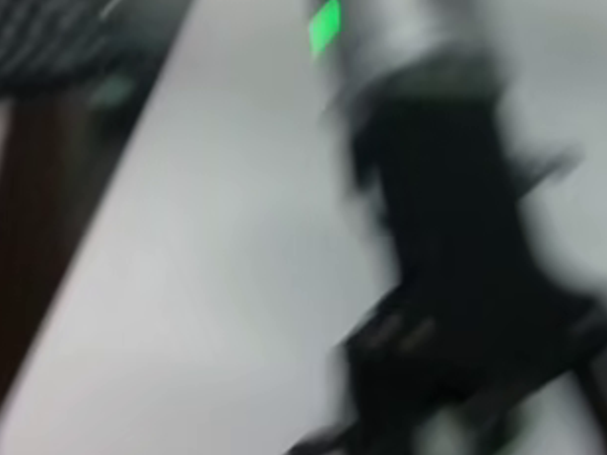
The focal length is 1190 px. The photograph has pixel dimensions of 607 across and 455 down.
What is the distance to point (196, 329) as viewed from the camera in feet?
1.67

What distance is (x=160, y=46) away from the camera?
0.88m

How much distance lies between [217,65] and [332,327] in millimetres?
165

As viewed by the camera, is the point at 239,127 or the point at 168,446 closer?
the point at 168,446

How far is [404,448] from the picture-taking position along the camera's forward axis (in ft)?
1.22

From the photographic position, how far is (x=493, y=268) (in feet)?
1.18

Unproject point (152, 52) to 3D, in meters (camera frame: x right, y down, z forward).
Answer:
(-0.108, -0.127, 0.879)

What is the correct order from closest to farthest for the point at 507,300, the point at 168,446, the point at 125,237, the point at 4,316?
the point at 507,300 < the point at 168,446 < the point at 125,237 < the point at 4,316

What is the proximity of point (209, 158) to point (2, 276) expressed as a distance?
336 millimetres

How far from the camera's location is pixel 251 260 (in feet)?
1.75

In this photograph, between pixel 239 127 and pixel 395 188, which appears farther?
pixel 239 127

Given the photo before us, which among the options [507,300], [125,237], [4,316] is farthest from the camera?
[4,316]

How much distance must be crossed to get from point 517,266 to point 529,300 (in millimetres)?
11

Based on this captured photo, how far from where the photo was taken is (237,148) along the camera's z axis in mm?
575

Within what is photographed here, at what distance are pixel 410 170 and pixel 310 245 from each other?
7.00 inches

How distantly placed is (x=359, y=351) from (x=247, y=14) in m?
0.31

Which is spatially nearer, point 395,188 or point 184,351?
point 395,188

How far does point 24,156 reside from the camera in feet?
2.88

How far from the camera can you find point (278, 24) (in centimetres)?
62.8

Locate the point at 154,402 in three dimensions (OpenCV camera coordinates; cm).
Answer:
(-5.9, 7.0, 48.8)

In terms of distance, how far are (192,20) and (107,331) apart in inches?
7.61

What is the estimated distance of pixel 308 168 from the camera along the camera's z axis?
0.57 m

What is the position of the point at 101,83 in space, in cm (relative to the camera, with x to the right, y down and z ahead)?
(-14.4, -10.3, 87.8)
